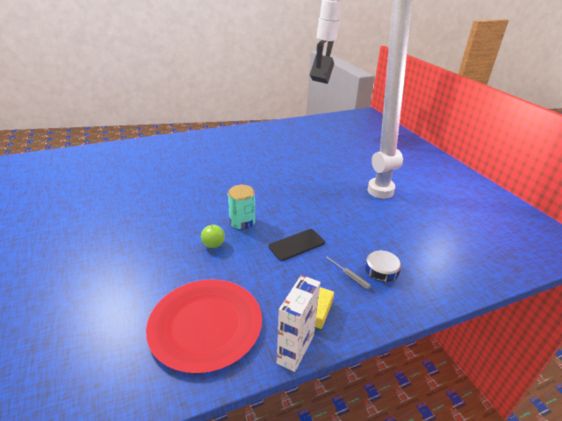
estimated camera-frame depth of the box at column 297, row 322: 66.3 centimeters.
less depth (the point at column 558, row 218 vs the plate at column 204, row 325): The plate at column 204, row 325.
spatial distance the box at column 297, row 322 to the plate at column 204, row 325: 25.6 centimeters.
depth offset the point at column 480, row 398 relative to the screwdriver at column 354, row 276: 66.8 centimeters.
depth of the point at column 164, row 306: 85.4 centimeters.
